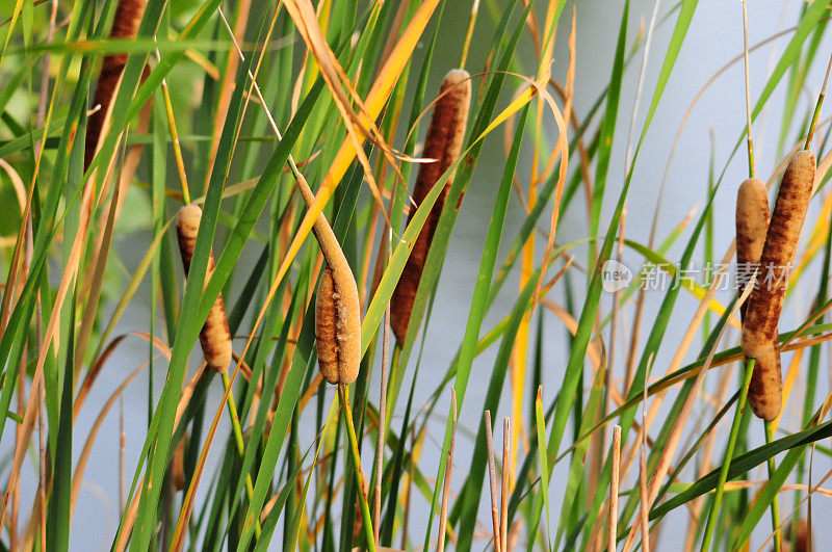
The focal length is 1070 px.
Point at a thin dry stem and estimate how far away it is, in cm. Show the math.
Location: (383, 419)
Endpoints: (377, 542), (389, 232)
Size in pixels = √((389 − 377)² + (542 − 232)²) = 310 px
Physical size ≈ 20.0 cm
Depth = focal length × physical size / size in pixels = 1070 × 20.0 / 310 = 69.0 cm
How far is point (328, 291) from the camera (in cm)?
60.2
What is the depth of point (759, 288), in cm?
67.1
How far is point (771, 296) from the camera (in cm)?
66.2
